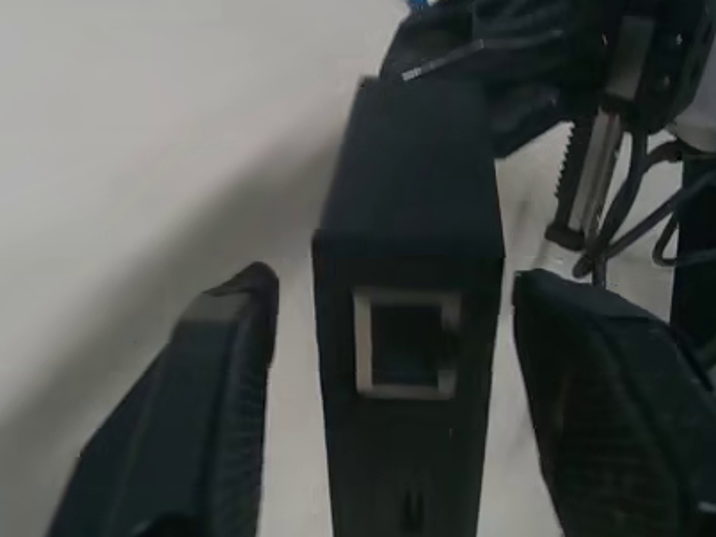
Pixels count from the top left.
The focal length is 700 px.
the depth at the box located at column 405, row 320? 3.6 inches
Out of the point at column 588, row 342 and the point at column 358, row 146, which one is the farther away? the point at column 358, row 146
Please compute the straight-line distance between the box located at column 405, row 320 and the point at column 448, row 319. 0.2 inches
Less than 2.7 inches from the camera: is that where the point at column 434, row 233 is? nope
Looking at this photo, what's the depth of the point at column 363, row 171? 4.0 inches
